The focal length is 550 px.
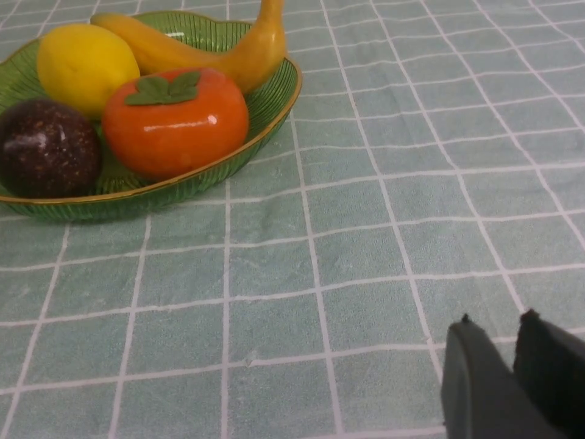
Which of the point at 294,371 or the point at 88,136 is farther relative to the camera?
the point at 88,136

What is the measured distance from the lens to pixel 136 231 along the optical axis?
32.6 centimetres

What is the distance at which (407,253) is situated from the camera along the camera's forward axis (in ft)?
0.972

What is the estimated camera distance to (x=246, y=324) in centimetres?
27.0

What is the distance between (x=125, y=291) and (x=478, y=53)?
341 mm

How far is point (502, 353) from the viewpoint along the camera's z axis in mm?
247

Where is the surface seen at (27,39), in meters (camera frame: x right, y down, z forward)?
(-0.268, -0.182, 0.560)

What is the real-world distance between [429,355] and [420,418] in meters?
0.032

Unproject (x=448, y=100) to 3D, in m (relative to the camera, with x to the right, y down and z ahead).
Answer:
(0.114, -0.087, 0.409)

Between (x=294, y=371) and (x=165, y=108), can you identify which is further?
(x=165, y=108)

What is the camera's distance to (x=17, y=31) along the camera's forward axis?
57.5 centimetres

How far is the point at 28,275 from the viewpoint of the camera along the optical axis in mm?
306

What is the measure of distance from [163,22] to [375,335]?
0.327m

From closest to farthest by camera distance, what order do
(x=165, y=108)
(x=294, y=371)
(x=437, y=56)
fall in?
(x=294, y=371), (x=165, y=108), (x=437, y=56)

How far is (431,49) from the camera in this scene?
472mm

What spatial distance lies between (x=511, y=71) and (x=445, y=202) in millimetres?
169

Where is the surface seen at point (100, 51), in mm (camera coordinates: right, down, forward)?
(-124, -108, 358)

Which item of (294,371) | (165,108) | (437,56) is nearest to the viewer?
(294,371)

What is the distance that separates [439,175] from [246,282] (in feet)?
0.462

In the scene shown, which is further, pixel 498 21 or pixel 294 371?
pixel 498 21

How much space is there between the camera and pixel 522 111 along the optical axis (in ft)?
1.280

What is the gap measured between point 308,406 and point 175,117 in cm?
16.6

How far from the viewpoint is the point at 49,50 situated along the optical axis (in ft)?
1.199
